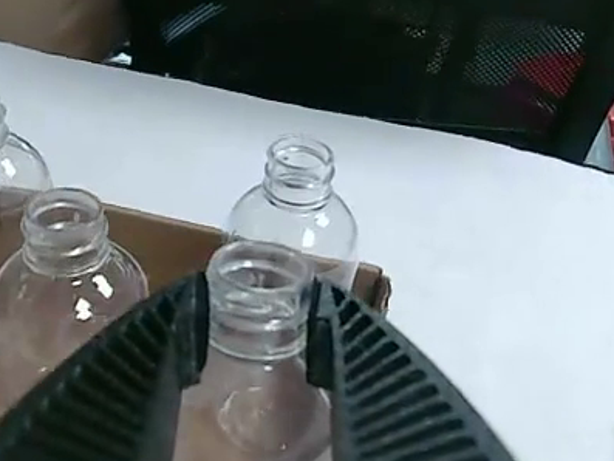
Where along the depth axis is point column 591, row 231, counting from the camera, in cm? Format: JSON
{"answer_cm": 40.2}

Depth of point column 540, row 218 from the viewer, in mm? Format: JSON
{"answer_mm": 407}

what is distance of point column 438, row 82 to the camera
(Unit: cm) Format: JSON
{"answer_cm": 59.1}

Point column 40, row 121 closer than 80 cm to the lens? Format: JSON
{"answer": true}

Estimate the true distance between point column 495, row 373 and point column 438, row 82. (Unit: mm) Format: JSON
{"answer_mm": 340}

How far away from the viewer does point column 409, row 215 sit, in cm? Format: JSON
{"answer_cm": 39.7}

